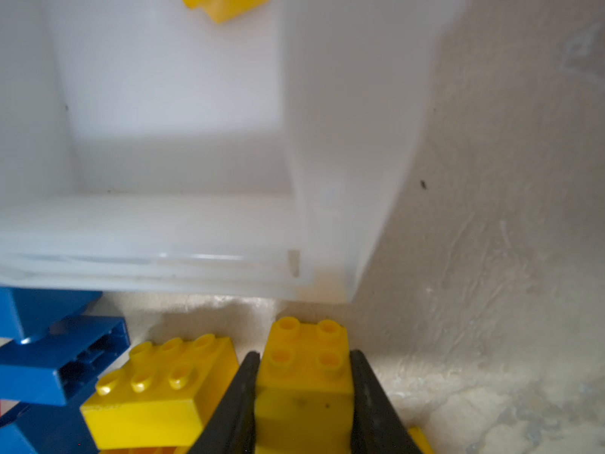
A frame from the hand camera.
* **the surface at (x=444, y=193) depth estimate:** 9.1 cm
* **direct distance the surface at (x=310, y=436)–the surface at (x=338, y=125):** 9.4 cm
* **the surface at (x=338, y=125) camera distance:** 9.0 cm
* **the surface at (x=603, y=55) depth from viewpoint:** 7.6 cm
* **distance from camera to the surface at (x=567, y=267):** 9.2 cm
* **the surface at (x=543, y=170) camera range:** 8.5 cm
